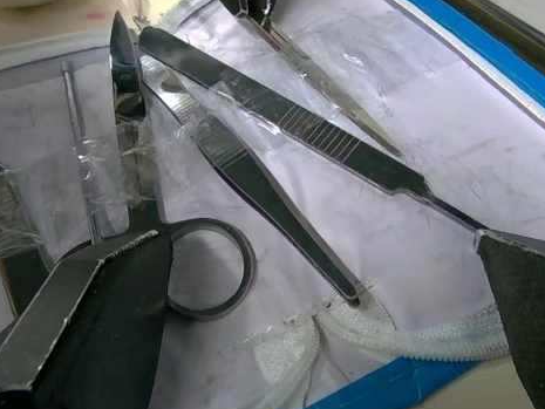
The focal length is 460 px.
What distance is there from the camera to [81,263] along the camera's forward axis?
2.75 inches

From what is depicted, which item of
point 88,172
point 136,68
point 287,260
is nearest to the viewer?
point 287,260

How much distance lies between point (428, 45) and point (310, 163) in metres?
0.068

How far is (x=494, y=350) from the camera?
0.090 m

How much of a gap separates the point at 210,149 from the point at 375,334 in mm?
68

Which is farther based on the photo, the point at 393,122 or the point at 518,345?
the point at 393,122

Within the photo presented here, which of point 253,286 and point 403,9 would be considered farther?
point 403,9

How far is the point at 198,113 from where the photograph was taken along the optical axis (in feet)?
0.454

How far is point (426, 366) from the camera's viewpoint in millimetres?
90

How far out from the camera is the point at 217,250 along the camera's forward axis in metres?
0.109

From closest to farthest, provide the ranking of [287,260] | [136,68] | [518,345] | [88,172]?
[518,345]
[287,260]
[88,172]
[136,68]

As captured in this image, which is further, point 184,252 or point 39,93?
point 39,93

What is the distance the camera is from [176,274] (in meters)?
0.105

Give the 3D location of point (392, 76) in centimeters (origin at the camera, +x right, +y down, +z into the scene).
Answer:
(3.8, -4.1, 14.7)

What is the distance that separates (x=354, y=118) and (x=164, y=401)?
0.298ft

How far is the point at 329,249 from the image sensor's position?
0.108 metres

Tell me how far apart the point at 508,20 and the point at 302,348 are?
5.68 inches

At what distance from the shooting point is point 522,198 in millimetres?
114

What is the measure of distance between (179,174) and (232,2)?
67 millimetres

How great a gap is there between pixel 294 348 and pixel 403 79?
0.095 metres

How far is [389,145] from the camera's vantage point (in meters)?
0.128

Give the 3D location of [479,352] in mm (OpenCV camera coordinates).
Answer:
(42, 30, 90)

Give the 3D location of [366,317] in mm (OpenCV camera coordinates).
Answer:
(20, 24, 96)
